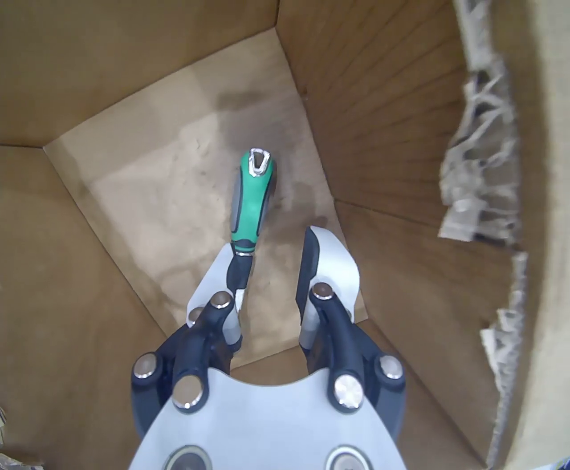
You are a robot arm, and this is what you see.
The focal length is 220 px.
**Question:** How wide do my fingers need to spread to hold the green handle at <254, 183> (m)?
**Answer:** Roughly 0.030 m

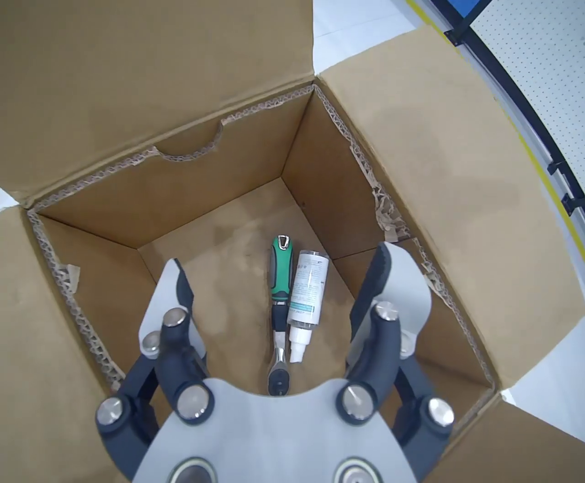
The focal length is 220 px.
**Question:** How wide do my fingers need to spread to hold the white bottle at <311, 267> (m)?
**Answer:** Roughly 0.038 m

